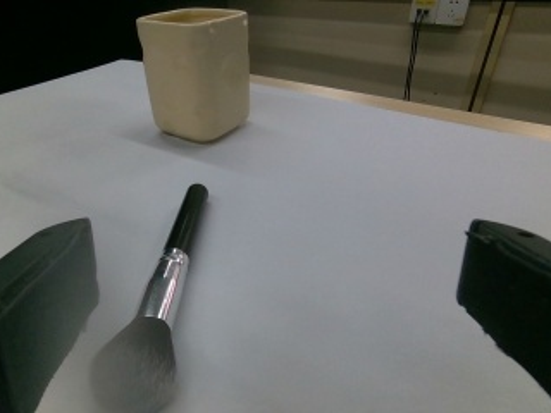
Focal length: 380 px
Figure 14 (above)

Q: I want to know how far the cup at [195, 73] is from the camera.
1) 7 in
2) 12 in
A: 2) 12 in
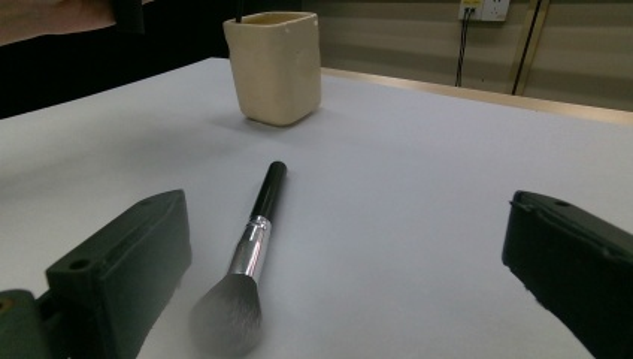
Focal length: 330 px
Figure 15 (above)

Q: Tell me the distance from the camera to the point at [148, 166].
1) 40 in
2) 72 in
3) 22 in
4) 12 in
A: 4) 12 in
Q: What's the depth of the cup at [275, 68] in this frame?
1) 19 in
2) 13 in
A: 2) 13 in
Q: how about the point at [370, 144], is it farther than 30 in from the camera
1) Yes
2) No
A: 2) No
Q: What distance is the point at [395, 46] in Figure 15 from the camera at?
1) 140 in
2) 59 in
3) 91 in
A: 2) 59 in
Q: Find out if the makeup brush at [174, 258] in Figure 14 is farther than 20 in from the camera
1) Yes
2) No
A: 2) No
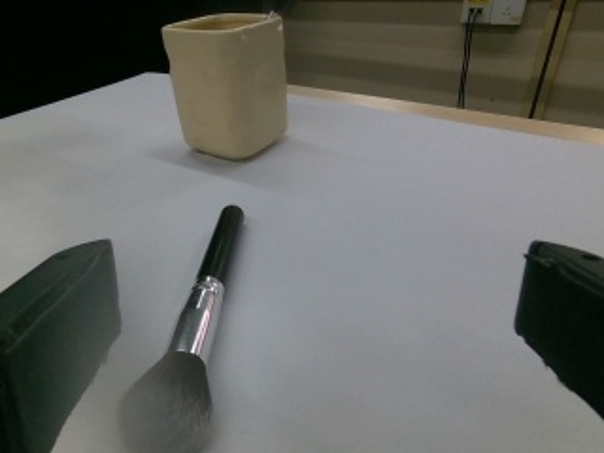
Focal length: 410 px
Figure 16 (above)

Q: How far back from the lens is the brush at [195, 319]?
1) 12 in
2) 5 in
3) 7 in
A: 3) 7 in
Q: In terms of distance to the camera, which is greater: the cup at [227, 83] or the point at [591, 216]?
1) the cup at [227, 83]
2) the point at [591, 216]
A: 1) the cup at [227, 83]
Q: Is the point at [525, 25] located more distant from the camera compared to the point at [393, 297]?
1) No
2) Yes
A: 2) Yes
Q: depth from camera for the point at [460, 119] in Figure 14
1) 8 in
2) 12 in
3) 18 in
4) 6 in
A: 3) 18 in
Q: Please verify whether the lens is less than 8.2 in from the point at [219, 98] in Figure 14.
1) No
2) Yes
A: 1) No
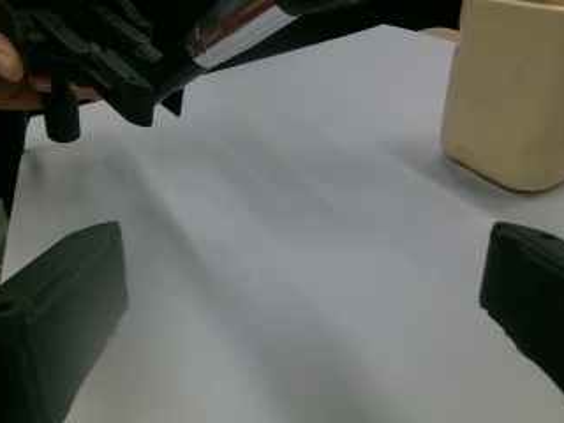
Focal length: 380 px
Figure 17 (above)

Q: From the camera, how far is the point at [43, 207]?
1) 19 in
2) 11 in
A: 2) 11 in
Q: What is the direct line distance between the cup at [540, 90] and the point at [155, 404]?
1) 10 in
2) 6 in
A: 1) 10 in
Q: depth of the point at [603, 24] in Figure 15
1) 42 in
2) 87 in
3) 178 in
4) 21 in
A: 1) 42 in
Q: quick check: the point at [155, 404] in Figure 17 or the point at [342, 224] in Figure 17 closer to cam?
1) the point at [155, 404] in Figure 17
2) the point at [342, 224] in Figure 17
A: 1) the point at [155, 404] in Figure 17
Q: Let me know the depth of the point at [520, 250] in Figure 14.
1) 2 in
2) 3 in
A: 2) 3 in
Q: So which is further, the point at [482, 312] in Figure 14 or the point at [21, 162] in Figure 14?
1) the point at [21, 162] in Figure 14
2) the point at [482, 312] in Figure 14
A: 1) the point at [21, 162] in Figure 14
